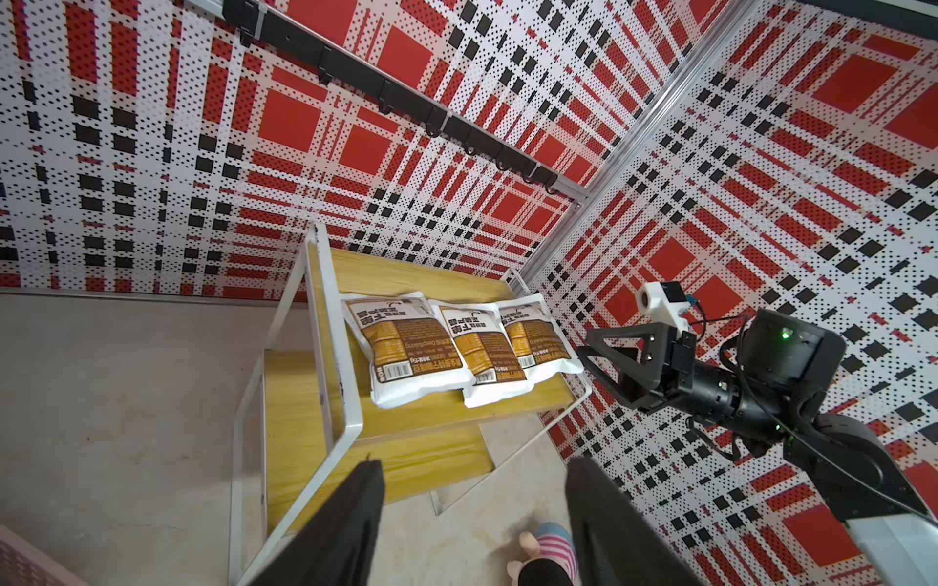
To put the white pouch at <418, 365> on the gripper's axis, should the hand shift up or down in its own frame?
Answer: down
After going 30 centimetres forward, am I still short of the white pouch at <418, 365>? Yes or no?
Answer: no
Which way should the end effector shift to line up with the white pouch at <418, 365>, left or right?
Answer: left
